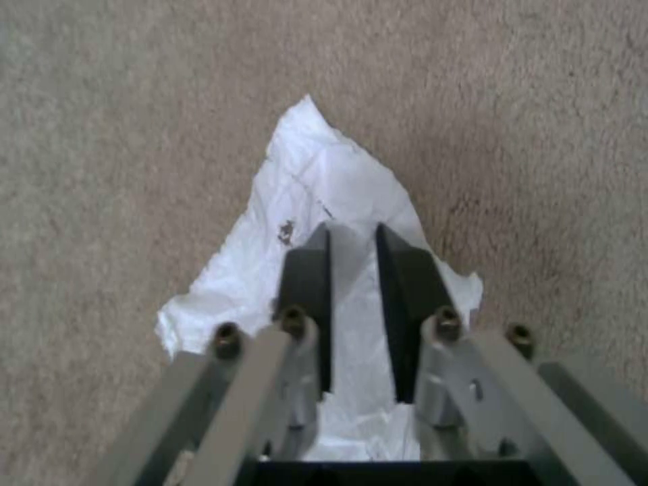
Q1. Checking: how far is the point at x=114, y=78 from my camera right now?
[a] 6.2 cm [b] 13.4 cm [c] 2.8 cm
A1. [b] 13.4 cm

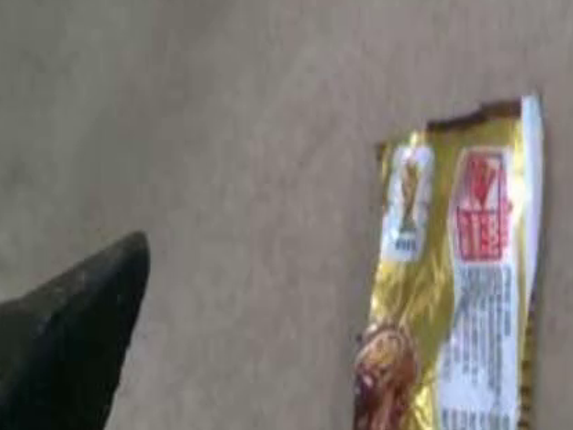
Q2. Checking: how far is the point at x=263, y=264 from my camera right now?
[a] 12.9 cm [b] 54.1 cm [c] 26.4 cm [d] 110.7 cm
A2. [c] 26.4 cm

